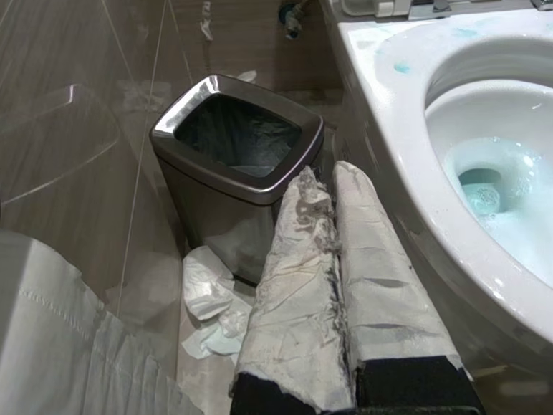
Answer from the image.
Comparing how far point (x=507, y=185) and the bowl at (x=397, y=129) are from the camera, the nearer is the bowl at (x=397, y=129).
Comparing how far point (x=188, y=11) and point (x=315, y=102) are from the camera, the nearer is point (x=188, y=11).
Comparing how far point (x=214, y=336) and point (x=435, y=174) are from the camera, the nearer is point (x=435, y=174).
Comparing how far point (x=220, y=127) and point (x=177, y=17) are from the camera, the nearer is point (x=220, y=127).
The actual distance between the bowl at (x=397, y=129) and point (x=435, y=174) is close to 7 centimeters.
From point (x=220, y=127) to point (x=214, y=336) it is 37 centimeters.
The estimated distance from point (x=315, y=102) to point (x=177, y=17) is 40 centimeters.
